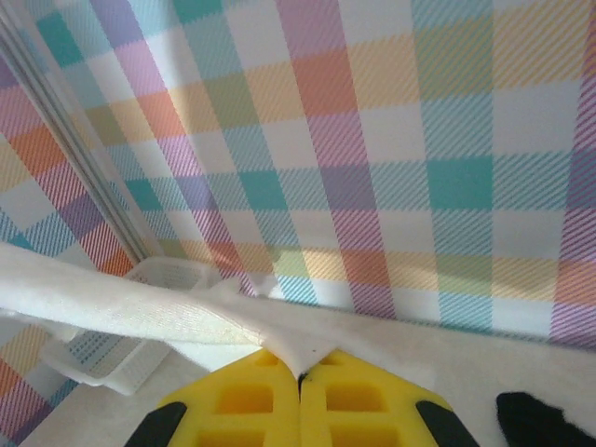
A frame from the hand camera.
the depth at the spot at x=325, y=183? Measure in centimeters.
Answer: About 63 cm
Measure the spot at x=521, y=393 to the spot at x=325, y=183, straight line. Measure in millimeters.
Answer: About 432 mm
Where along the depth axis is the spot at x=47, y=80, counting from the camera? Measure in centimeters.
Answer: About 78 cm
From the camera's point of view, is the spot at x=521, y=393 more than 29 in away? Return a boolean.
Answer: False
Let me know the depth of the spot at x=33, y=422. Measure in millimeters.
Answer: About 797 mm
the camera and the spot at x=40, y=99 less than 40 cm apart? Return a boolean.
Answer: False
